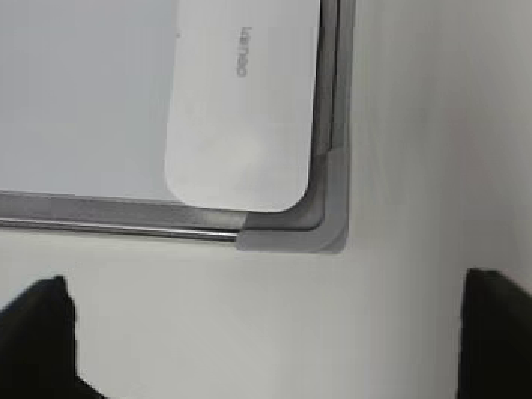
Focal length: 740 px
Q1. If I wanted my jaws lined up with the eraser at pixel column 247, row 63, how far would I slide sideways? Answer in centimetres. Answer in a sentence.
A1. The left/right displacement of the eraser at pixel column 247, row 63 relative to the tool tip is 0.3 cm to the left.

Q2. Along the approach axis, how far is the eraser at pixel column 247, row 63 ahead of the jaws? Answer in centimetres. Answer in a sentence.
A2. For the fingertips to be even with the eraser at pixel column 247, row 63, the arm must advance 20.0 cm.

